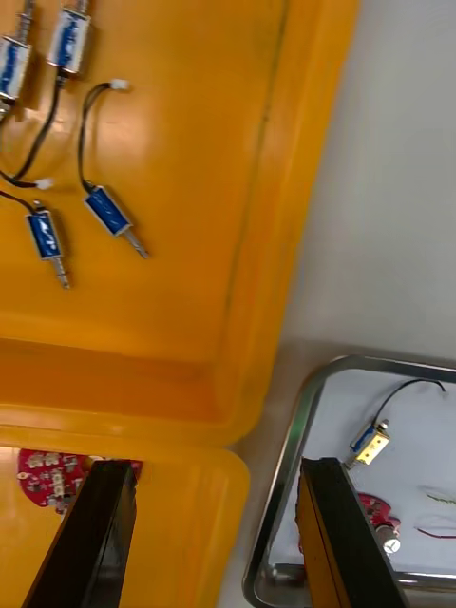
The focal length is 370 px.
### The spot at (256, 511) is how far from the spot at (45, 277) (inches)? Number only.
10.3

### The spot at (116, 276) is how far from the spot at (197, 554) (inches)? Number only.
8.6

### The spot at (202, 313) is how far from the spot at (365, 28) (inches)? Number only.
8.1

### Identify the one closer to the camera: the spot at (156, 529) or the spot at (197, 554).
spot at (197, 554)

